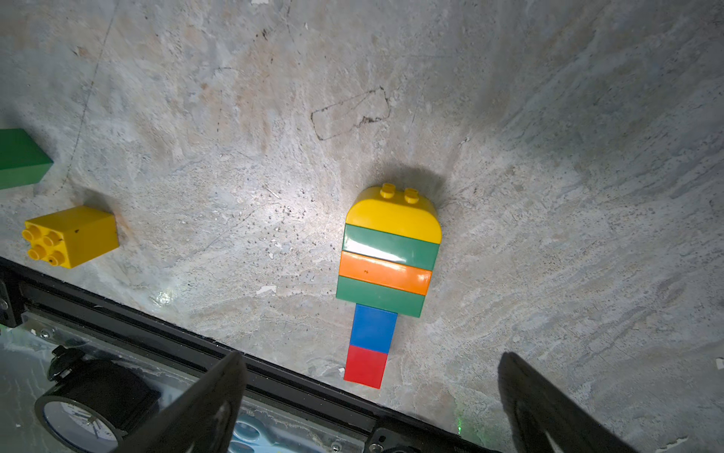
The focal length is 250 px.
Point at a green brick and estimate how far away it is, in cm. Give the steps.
Position in the image: (390, 247)
Opposite edges: (344, 237), (436, 257)
Apparent size = √((436 − 344)² + (257 − 237)²) = 94 px
Real size ≈ 6.3 cm
Distance from the camera = focal length × real size ÷ apparent size = 250 × 6.3 ÷ 94 = 16.8 cm
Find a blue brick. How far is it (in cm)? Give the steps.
Position in the image: (373, 326)
Opposite edges: (352, 324), (393, 334)
Apparent size = √((393 − 352)² + (334 − 324)²) = 42 px
Real size ≈ 3.2 cm
Distance from the camera = focal length × real size ÷ apparent size = 250 × 3.2 ÷ 42 = 19.0 cm
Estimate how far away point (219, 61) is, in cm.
17.4
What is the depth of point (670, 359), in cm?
20.7
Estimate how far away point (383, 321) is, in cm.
19.2
